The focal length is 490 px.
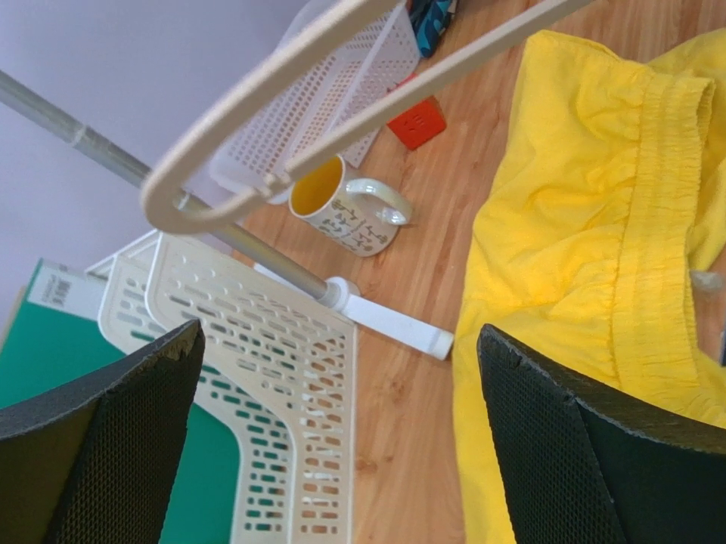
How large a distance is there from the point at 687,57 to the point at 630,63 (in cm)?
6.7

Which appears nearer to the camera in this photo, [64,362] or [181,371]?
[181,371]

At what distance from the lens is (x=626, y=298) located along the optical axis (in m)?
0.381

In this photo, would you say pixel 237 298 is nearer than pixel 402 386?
Yes

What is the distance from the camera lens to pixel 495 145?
589 mm

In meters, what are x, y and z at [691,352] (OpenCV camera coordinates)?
(0.219, 0.054, 0.333)

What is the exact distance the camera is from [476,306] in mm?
483

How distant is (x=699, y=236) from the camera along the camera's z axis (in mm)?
397

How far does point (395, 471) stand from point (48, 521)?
1.529ft

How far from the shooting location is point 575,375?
0.107 m

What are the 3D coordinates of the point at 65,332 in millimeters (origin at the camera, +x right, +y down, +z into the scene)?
(-286, 58, 456)

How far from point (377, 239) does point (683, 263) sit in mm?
325

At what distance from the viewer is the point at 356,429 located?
0.549 metres

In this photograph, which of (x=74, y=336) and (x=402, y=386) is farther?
(x=402, y=386)

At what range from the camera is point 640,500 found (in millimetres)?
70

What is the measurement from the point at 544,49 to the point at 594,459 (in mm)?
454

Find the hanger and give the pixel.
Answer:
(263, 91)

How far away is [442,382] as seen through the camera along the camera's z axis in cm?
50.7

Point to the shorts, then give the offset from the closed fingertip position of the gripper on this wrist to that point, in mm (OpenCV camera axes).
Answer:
(591,227), offset (208, -59, 293)
